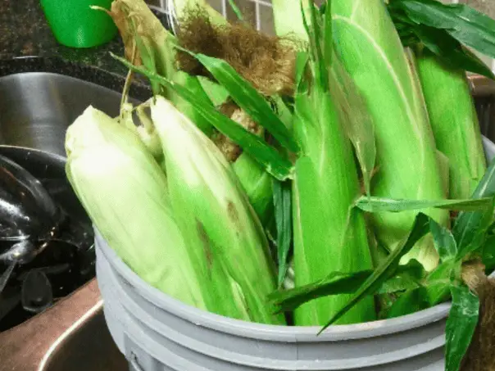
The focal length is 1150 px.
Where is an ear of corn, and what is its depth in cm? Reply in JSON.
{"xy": [215, 219], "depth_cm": 87.6}
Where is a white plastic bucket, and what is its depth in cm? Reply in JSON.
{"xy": [289, 364], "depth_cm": 82.7}
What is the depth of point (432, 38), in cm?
97.3
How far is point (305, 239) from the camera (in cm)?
87.9
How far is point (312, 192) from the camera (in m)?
0.869
